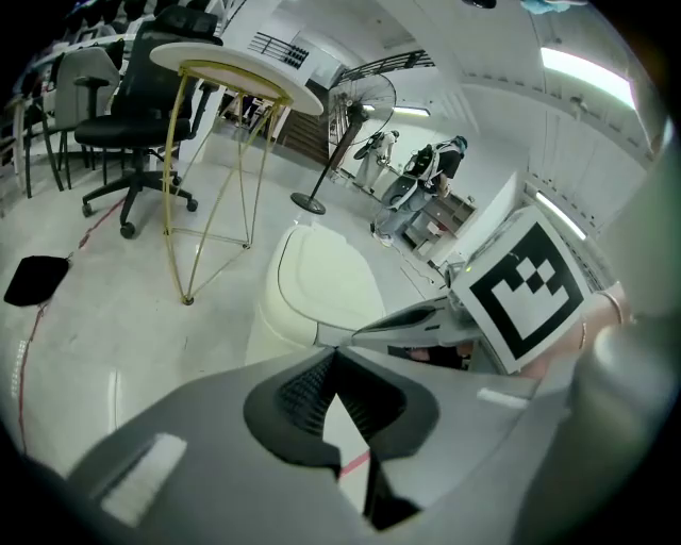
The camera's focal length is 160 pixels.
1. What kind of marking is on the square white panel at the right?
It has a black and white blocky square pattern, like a fiducial marker.
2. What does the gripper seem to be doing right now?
Holding a pale, pointed piece
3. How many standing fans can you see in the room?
One
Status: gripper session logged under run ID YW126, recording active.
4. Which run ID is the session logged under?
YW126
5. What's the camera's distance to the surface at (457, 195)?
2.33 metres
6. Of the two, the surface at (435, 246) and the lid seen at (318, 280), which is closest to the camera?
the lid seen at (318, 280)
